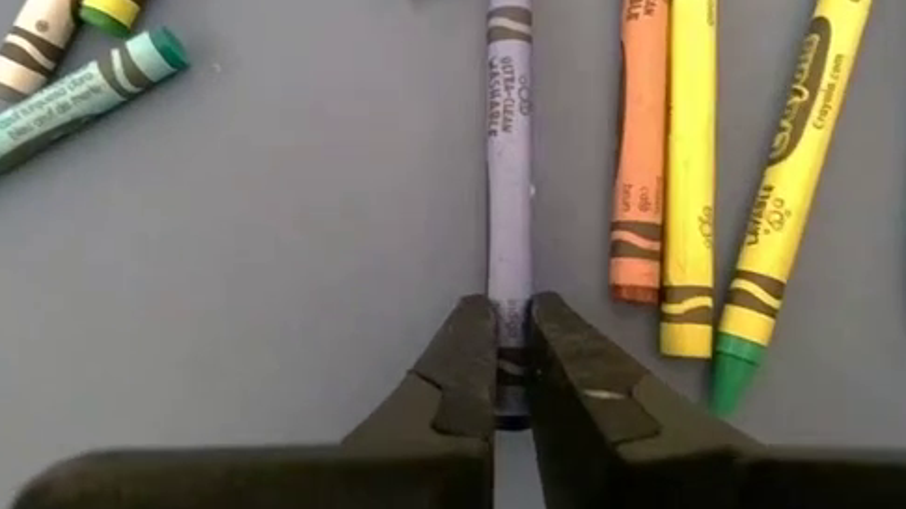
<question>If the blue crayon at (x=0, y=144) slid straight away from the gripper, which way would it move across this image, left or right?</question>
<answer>left</answer>
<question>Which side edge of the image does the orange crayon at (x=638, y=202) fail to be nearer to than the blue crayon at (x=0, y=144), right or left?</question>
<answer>left</answer>
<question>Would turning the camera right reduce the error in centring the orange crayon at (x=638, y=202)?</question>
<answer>yes</answer>
